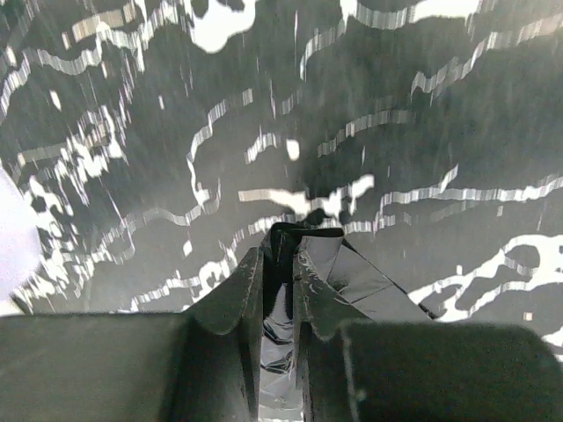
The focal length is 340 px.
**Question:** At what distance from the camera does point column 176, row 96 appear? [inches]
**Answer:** It's roughly 5.9 inches from the lens.

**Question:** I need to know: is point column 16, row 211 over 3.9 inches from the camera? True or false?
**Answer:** true

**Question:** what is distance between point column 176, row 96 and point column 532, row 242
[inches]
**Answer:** About 6.3 inches.

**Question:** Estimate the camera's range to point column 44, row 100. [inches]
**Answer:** Point column 44, row 100 sits about 6.9 inches away.

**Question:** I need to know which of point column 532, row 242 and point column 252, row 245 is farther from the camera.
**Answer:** I'd go with point column 252, row 245.

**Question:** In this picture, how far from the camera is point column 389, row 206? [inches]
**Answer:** 5.8 inches or so.

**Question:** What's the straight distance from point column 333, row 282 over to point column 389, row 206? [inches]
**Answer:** About 1.7 inches, straight-line.

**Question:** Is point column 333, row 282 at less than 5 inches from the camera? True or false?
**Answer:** false

